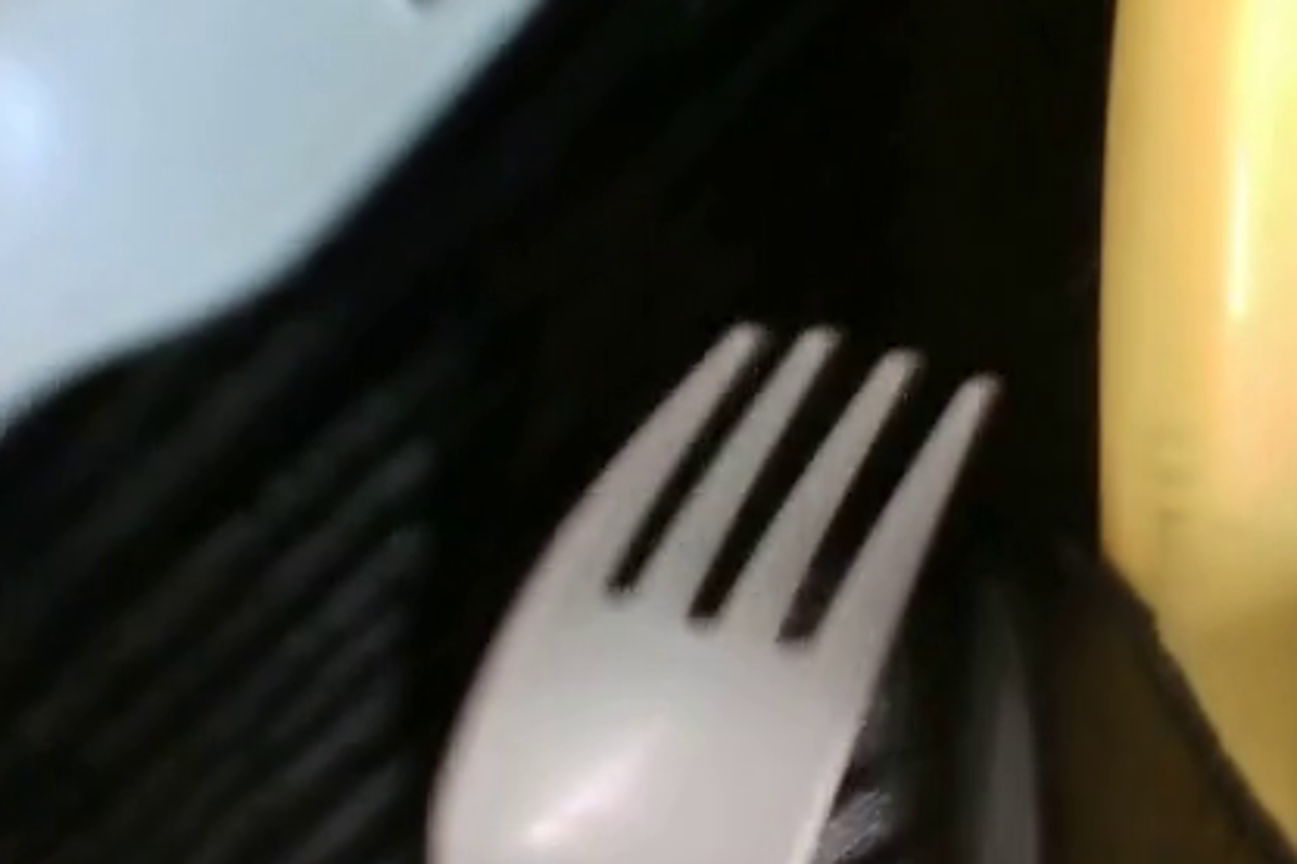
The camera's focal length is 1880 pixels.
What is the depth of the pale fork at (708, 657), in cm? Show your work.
True size ~ 2.5 cm
Edges: (528, 585), (864, 719)
Size in the image = sqrt((864 - 528)**2 + (719 - 585)**2) = 362 px
Distance = focal length * true size / size in the image = 1880 * 2.5 / 362 = 13.0 cm
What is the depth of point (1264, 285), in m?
0.105
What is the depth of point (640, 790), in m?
0.132
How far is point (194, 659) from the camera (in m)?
0.139
